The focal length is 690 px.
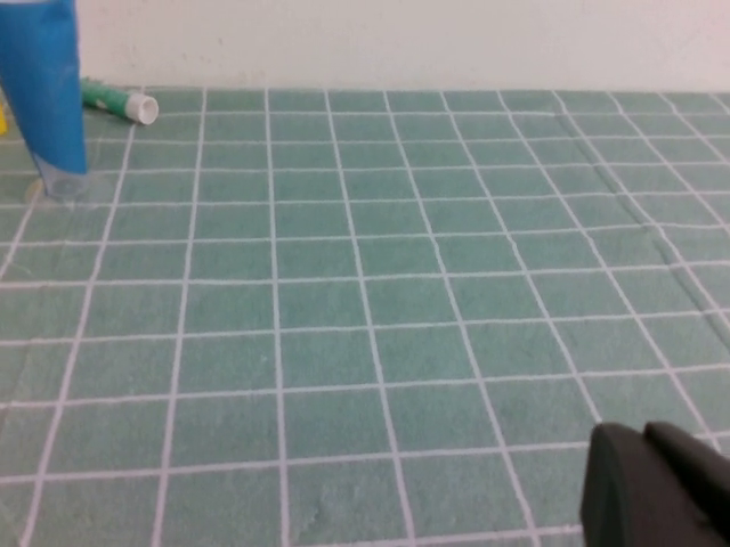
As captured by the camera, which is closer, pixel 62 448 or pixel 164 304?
pixel 62 448

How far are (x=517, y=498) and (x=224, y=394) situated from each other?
139mm

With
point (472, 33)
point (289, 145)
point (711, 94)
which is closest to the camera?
point (289, 145)

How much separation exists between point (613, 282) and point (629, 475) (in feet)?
1.118

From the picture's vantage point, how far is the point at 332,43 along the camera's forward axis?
571 millimetres

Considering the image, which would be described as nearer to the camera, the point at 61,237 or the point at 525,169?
the point at 61,237

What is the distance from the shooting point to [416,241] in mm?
430

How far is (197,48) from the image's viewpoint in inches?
22.08

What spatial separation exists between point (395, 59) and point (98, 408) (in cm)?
39.7

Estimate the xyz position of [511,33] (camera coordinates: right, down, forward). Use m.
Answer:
(0.130, -0.210, 0.585)

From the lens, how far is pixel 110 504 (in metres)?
0.277

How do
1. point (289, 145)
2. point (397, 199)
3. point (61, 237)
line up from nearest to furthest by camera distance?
point (61, 237), point (397, 199), point (289, 145)

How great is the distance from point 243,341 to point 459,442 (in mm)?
119

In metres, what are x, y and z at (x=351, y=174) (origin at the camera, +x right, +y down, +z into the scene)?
(-0.003, -0.076, 0.486)

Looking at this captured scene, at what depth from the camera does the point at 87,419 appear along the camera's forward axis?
12.11 inches

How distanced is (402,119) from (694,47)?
27.8cm

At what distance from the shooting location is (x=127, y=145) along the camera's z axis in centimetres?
49.7

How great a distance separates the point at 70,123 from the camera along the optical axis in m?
0.407

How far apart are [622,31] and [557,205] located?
0.732 ft

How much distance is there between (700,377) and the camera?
0.357m

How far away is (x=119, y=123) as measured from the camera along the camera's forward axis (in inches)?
20.46

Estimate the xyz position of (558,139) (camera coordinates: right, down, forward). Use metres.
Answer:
(0.159, -0.113, 0.547)

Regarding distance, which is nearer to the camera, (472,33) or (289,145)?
(289,145)
